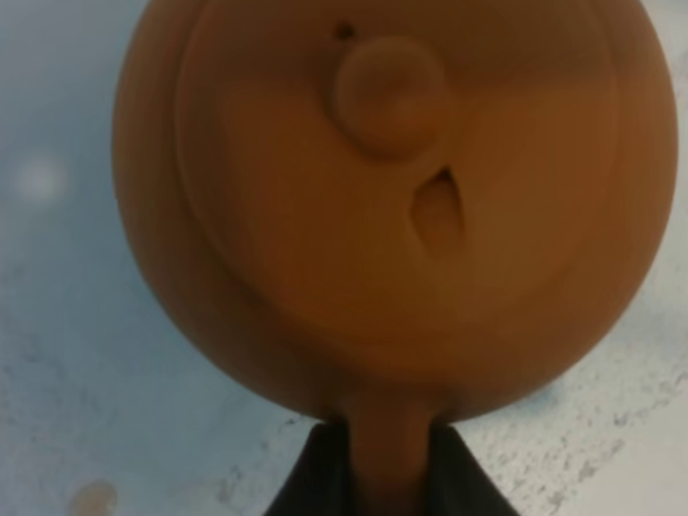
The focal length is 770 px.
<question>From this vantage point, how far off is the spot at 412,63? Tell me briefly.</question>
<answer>It's roughly 3.9 in from the lens.</answer>
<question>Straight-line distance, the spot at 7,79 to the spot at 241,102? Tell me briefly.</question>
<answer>Approximately 4.3 in.</answer>
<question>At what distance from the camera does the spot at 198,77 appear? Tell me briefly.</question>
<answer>Somewhere near 4.2 in.</answer>
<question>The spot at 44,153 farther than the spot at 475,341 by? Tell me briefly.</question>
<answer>The spot at 44,153 is farther by 3.4 in.</answer>
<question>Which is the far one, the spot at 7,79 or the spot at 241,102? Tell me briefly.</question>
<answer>Farther: the spot at 7,79</answer>
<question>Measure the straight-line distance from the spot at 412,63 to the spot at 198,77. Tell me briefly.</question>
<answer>Approximately 1.2 in.</answer>
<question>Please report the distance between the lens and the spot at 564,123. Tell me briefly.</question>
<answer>It's roughly 4.0 in from the lens.</answer>
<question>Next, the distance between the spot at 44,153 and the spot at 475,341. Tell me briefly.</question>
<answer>About 5.0 in apart.</answer>
